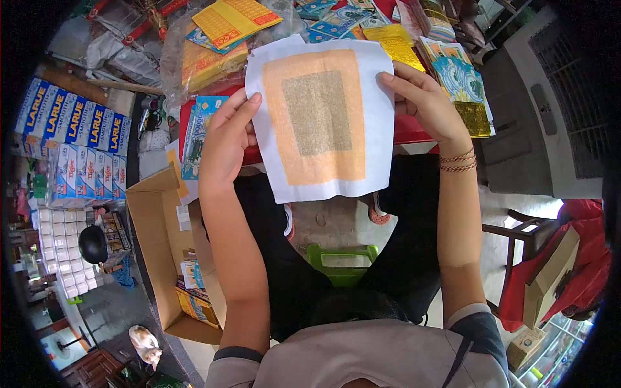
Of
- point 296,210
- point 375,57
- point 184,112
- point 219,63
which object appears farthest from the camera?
point 296,210

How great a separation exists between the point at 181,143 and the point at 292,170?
0.738ft

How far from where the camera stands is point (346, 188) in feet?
0.945

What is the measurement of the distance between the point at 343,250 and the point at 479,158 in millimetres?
780

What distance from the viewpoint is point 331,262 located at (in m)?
0.778

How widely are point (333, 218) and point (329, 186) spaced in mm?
510

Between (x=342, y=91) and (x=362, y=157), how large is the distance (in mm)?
91

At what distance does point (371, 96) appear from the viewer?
8.33 inches

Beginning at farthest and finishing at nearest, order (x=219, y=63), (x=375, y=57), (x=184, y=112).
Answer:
1. (x=184, y=112)
2. (x=219, y=63)
3. (x=375, y=57)

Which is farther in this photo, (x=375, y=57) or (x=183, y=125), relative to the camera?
(x=183, y=125)

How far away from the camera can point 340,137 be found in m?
0.245

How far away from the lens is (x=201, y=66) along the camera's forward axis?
242mm

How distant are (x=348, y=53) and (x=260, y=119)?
0.137m

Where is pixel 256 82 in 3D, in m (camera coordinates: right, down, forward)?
(-0.068, -0.141, 0.204)

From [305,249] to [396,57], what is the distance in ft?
2.321

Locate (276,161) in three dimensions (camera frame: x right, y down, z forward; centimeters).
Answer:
(-4.9, -5.3, 26.5)

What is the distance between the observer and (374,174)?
0.907ft

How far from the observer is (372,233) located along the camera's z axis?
2.484 feet

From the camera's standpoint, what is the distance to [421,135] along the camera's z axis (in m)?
0.314

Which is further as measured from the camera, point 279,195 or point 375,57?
point 279,195

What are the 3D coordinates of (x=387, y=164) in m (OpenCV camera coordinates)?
(0.107, -0.052, 0.271)

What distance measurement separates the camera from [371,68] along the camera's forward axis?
0.632 ft
